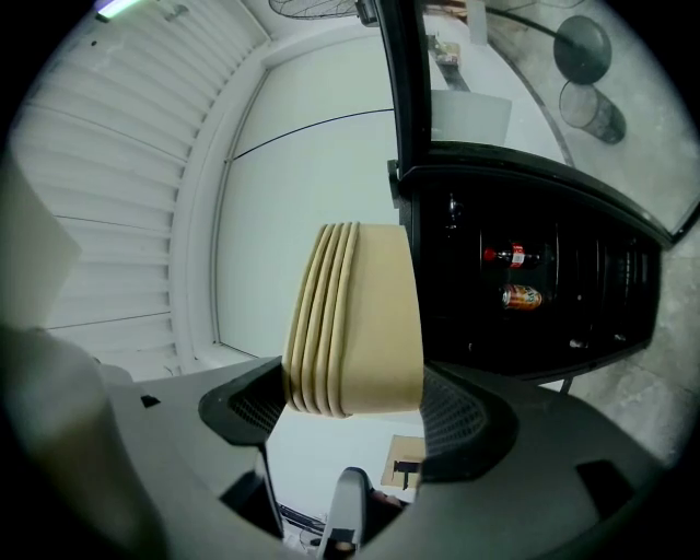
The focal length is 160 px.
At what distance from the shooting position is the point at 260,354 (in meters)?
1.106

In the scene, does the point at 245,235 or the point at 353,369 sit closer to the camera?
the point at 353,369

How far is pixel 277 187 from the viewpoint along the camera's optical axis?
1.038 m

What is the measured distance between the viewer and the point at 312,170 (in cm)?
95.8

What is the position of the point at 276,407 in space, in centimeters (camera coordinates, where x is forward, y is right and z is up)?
(6.6, -3.8, -6.5)

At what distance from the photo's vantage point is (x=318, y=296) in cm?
8.7

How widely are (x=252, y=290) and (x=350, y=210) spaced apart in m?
0.897

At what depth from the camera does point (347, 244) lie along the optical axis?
0.104 metres

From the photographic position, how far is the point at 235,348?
1193mm

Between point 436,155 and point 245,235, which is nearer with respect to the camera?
point 436,155

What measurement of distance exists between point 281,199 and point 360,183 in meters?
0.555

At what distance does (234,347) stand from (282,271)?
2.867 ft

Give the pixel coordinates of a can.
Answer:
(521, 296)

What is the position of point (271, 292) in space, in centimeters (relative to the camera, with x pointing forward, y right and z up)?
(105.6, -54.5, -9.7)

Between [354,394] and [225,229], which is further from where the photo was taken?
[225,229]

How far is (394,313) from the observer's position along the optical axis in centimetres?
8.6

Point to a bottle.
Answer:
(510, 256)

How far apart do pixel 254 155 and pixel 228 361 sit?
1729mm

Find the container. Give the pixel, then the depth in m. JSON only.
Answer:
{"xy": [356, 317], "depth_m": 0.083}

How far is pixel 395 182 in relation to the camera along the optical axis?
226mm
